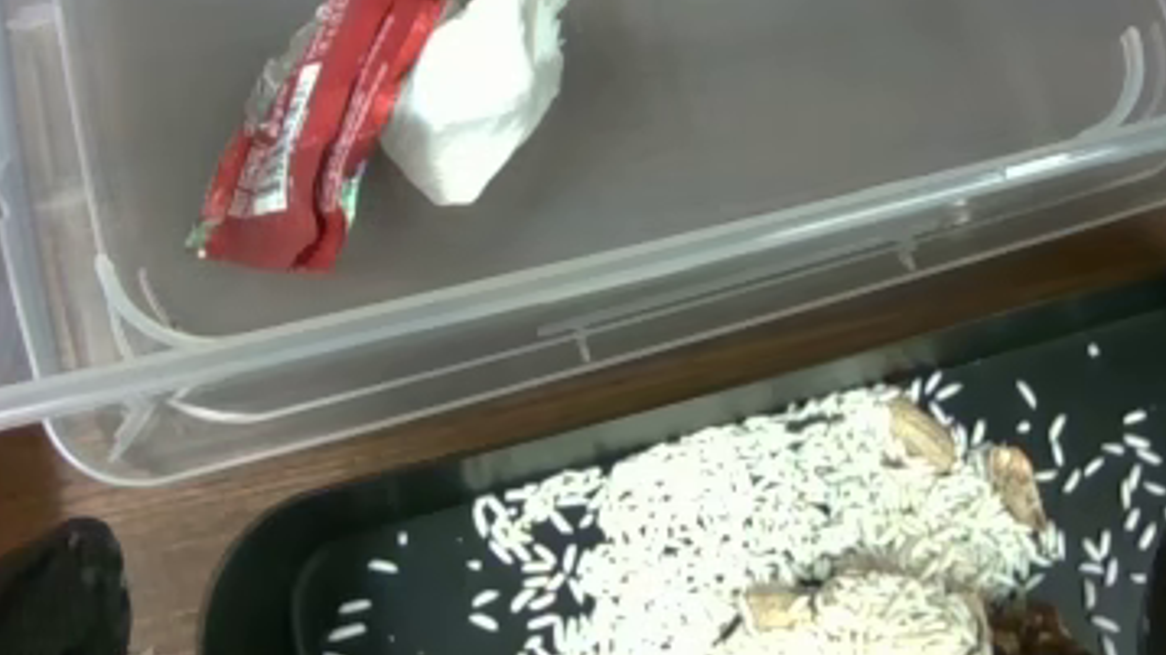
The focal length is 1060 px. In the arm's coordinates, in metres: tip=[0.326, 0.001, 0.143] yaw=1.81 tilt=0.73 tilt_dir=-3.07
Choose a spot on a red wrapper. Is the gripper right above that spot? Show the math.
Red wrapper: pixel (275, 219)
Where the gripper would land: (534, 530)
Offset right in the image ≈ -0.056 m
Offset up in the image ≈ 0.059 m
Image right, in the arm's axes = (cos(yaw), sin(yaw)) = (cos(1.81), sin(1.81)) = (-0.237, 0.972)
Image up, in the arm's axes = (-sin(yaw), cos(yaw)) = (-0.972, -0.237)
Move = offset right * image right + offset up * image up = -0.056 * (-0.237, 0.972) + 0.059 * (-0.972, -0.237) = (-0.044, -0.068) m
Goal = tip + move = (0.326, 0.001) + (-0.044, -0.068) = (0.282, -0.067) m
Length of the move = sqrt((-0.044)^2 + (-0.068)^2) = 0.081 m
Lined up (within 0.02 m)? 0.081 >= 0.02, so no
